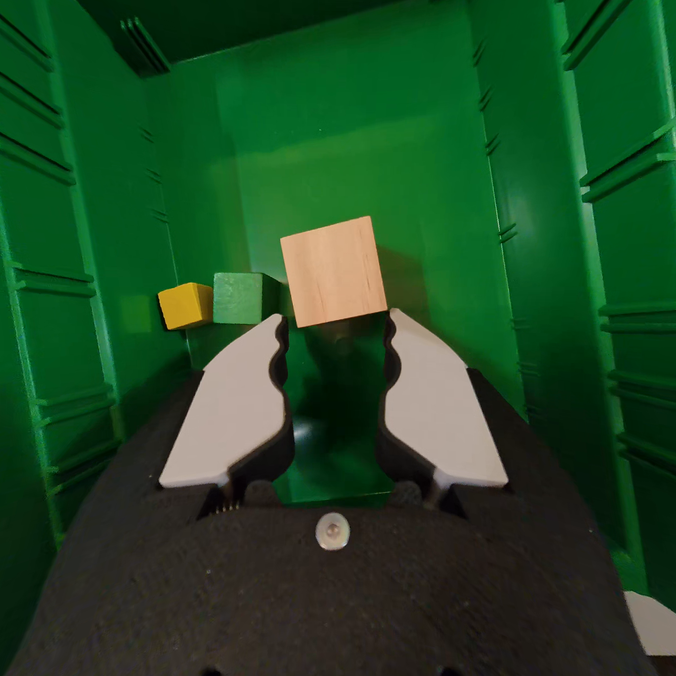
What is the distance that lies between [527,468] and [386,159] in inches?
6.12

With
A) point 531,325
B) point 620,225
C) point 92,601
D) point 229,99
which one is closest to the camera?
point 92,601

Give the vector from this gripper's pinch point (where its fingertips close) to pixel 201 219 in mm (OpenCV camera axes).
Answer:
(-78, -58, 20)

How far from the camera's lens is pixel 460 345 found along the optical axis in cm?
15.4

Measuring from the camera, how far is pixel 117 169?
5.42 inches

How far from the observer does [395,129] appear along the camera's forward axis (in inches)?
6.00

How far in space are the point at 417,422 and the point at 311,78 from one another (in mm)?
186

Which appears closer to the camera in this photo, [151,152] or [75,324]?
[75,324]

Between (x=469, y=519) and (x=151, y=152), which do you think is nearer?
(x=469, y=519)

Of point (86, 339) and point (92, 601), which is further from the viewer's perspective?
point (86, 339)

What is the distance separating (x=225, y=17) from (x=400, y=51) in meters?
0.091

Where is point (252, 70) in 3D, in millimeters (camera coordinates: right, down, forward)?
(-47, -149, 158)

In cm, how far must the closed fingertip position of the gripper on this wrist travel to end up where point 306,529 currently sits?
10.4

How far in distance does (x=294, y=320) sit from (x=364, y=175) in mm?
88

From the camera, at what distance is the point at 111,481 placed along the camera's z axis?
62 mm

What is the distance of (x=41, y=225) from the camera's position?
0.341 feet

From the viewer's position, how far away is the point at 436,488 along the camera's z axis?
0.208 feet

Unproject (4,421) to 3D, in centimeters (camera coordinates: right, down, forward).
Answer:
(-10.2, 2.6, 8.7)

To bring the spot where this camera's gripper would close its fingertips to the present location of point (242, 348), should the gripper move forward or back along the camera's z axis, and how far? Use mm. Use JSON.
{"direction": "back", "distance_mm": 42}

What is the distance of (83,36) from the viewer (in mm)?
131

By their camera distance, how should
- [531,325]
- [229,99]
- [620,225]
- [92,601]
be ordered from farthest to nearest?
[229,99] > [531,325] > [620,225] > [92,601]

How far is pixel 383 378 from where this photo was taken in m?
0.158

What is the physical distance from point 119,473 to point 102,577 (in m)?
0.021

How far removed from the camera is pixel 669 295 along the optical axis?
0.266 ft

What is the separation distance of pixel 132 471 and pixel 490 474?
3.13 inches

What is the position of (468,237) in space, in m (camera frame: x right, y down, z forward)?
(0.070, -0.054, 0.152)

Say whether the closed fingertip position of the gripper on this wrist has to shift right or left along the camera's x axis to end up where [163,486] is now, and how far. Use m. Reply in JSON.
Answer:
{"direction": "left", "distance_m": 0.037}
